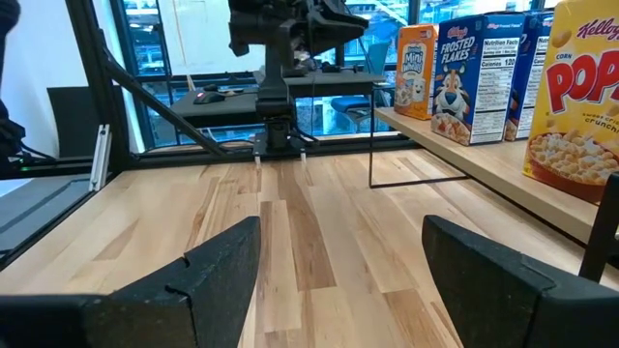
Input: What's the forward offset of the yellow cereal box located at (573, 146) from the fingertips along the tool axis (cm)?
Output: 10.0cm.
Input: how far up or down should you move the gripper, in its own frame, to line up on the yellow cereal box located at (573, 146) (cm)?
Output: Up by 0.2cm.
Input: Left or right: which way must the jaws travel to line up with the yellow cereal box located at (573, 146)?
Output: Right.
